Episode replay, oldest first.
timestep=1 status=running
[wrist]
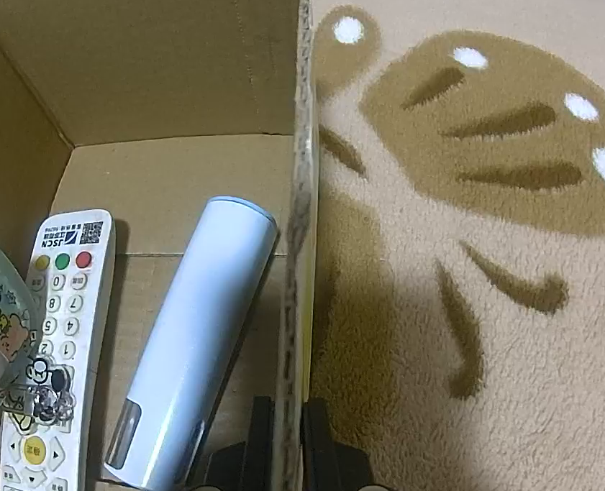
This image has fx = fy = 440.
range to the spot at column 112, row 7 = 14.9 centimeters
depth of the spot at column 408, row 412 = 15.1 centimeters
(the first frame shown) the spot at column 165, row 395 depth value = 13.6 centimeters
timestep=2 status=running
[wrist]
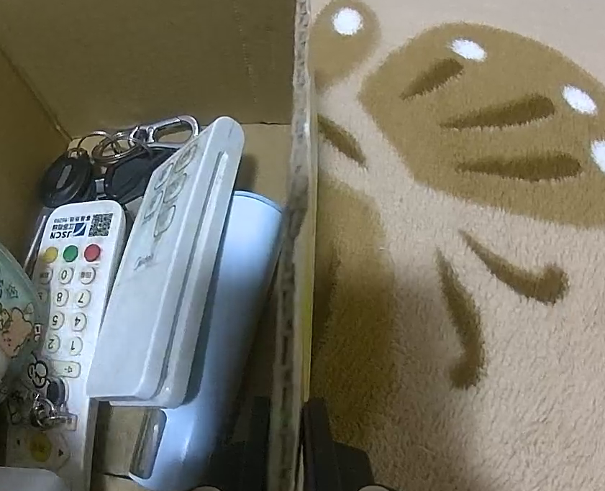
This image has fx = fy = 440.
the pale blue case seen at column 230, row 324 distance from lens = 14.4 centimeters
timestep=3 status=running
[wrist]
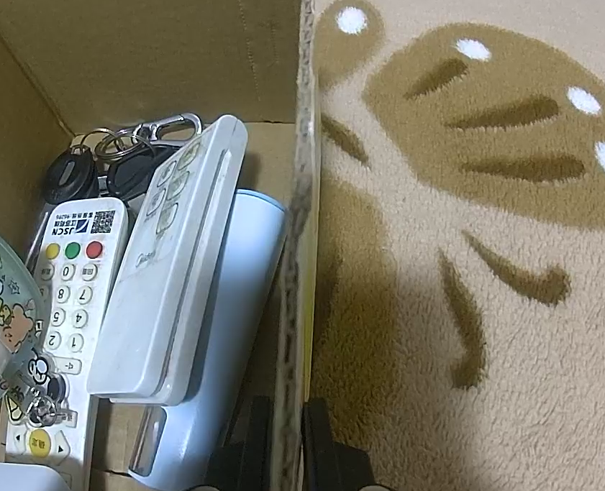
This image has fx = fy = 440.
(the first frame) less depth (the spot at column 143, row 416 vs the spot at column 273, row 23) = The spot at column 143, row 416
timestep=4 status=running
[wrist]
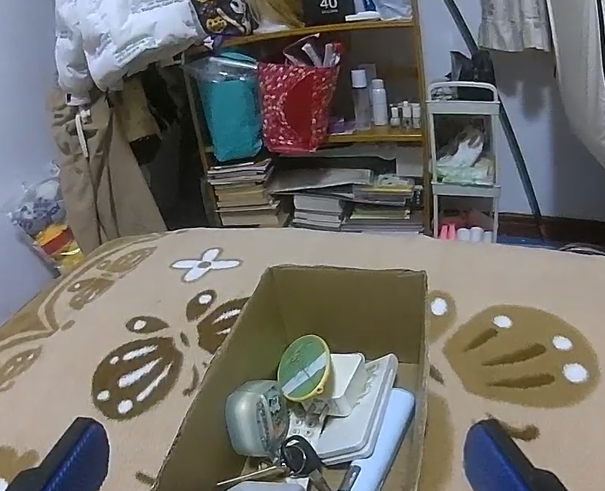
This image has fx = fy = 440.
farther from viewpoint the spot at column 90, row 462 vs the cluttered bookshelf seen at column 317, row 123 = The cluttered bookshelf seen at column 317, row 123
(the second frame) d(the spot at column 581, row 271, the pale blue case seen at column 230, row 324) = 15.1 centimeters
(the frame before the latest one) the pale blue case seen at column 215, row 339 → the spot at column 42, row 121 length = 15.3 centimeters
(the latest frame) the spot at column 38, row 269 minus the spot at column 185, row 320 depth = 86.7 centimeters
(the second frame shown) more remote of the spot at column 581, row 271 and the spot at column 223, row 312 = The spot at column 581, row 271
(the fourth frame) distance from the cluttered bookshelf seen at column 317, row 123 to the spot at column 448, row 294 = 79.2 centimeters
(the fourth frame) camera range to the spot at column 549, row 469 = 28.7 centimeters
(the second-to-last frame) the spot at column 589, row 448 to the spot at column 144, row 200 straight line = 21.2 centimeters
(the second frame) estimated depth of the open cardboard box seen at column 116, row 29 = 16.1 centimeters
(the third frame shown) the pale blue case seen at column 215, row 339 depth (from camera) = 14.0 centimeters
